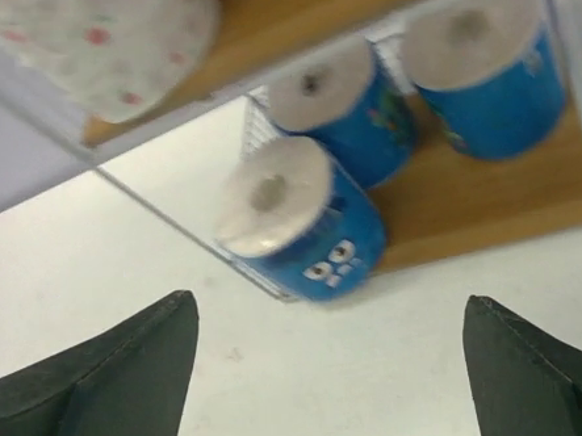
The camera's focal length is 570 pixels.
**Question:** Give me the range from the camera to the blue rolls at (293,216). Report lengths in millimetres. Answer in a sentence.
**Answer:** I'd say 432 mm.

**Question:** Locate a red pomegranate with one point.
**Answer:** No red pomegranate in view, so I can't say.

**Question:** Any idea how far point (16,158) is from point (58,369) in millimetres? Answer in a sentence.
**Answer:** They're about 847 mm apart.

